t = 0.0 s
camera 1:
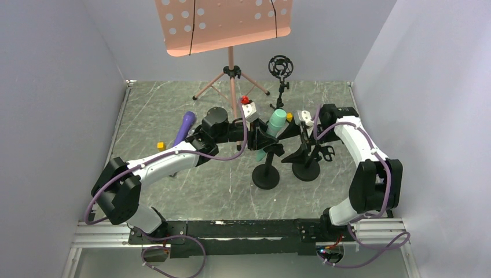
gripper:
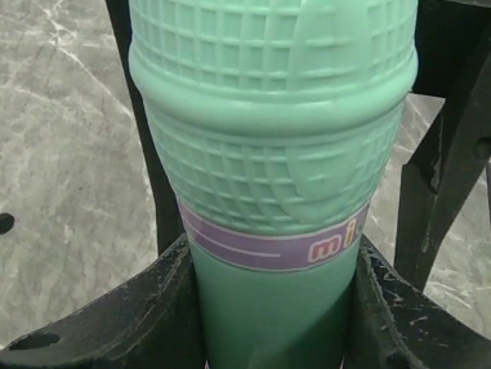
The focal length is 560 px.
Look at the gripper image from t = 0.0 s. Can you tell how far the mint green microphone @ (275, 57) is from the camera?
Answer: About 6.9 cm
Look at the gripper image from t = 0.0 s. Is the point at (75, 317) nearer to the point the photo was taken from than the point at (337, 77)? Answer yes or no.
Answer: No
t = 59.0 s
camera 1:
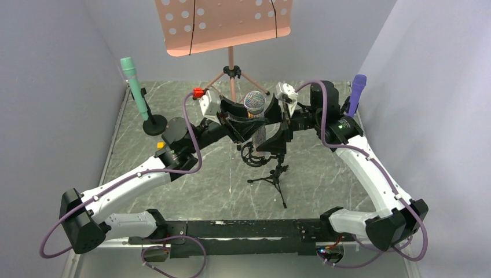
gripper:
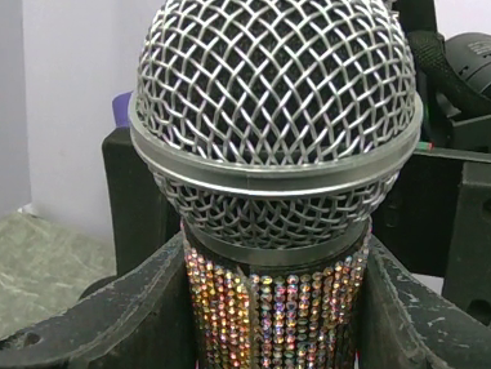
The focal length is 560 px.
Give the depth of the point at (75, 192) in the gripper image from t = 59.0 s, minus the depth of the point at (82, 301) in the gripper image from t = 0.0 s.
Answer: 49.3 cm
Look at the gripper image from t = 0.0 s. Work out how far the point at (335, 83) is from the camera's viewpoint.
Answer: About 7.1 cm
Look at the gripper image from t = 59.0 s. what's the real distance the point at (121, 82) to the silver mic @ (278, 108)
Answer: About 75.3 cm
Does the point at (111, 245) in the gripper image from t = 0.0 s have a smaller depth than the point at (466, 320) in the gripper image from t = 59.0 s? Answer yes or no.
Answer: No
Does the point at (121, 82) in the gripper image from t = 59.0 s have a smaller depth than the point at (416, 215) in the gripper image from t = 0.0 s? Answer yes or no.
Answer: No
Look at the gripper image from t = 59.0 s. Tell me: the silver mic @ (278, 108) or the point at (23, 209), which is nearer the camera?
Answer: The silver mic @ (278, 108)
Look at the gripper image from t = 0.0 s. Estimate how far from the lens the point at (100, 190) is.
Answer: About 48.4 cm
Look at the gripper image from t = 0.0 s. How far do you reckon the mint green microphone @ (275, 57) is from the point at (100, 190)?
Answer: About 43.4 cm
